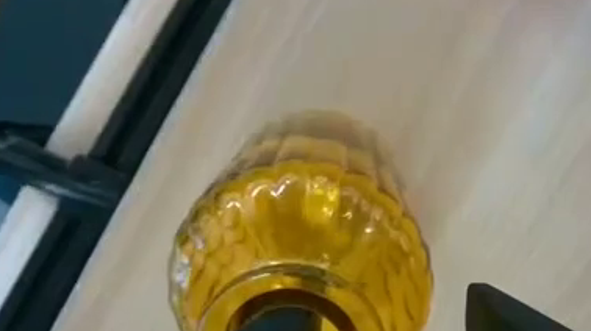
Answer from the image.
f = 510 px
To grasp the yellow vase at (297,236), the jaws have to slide left.
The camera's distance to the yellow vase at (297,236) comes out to 107 mm.
